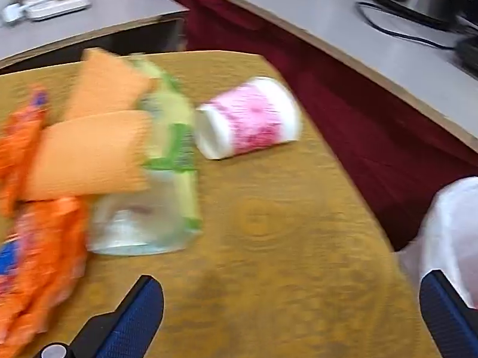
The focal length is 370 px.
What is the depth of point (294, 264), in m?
0.29
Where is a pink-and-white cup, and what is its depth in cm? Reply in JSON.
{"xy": [248, 118], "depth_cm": 33.8}
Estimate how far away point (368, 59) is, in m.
0.53
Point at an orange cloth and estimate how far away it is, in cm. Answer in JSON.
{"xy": [89, 145], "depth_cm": 22.3}
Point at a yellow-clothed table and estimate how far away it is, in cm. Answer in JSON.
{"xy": [275, 240], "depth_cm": 30.0}
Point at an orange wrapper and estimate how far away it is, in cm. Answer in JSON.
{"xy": [18, 288], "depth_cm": 19.1}
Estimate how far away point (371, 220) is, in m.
0.34
